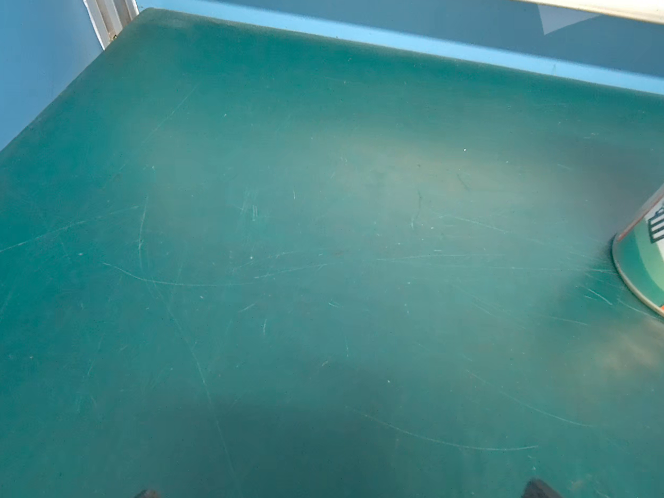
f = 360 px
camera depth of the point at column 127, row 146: 0.253 m
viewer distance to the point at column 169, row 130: 0.267 m
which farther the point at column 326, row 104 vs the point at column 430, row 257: the point at column 326, row 104
